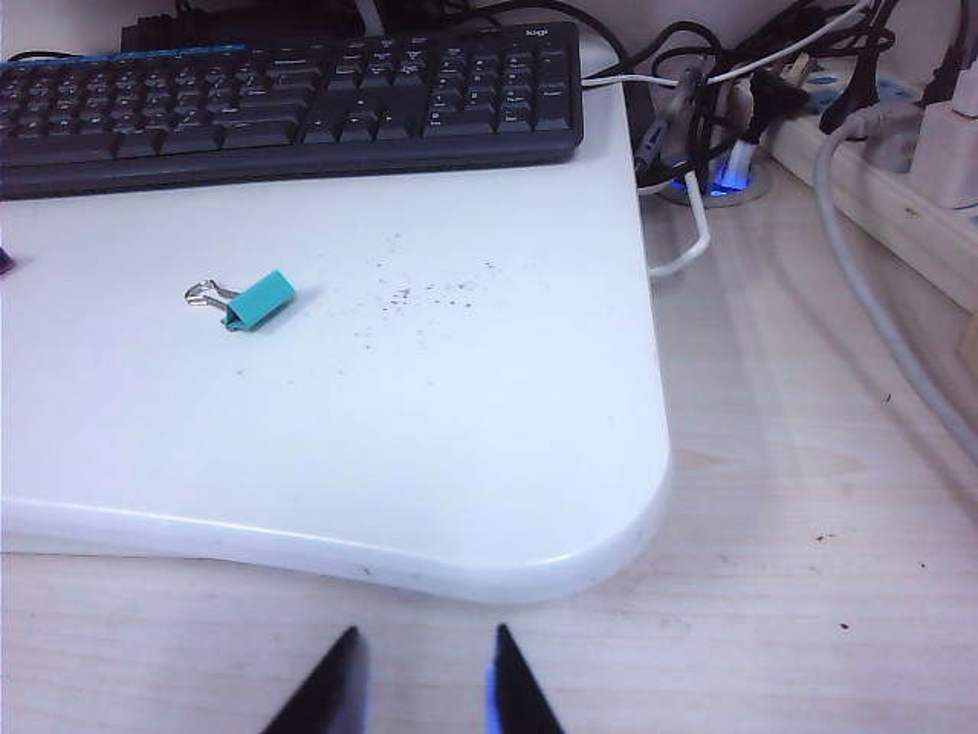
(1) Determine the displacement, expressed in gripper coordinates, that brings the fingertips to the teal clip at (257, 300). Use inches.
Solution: In the end effector's own frame, reaching the teal clip at (257, 300) takes a move of 3.4 inches to the left, 1.4 inches down and 6.9 inches forward.
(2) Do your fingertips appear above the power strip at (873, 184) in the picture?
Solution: No.
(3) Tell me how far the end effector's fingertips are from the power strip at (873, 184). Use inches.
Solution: Distance is 14.6 inches.
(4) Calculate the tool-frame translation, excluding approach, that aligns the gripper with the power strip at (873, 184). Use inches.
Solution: It's 8.0 inches to the right and 1.2 inches down.
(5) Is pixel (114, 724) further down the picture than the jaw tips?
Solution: Yes.
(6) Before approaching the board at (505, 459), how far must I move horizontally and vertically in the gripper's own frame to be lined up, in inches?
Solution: Aligning the claw with the board at (505, 459) in the end effector's frame takes 0.4 inches to the right and 2.0 inches down.
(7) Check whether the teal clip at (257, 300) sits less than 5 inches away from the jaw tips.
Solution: No.
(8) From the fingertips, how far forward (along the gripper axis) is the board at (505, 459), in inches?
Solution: Estimated 4.0 inches.
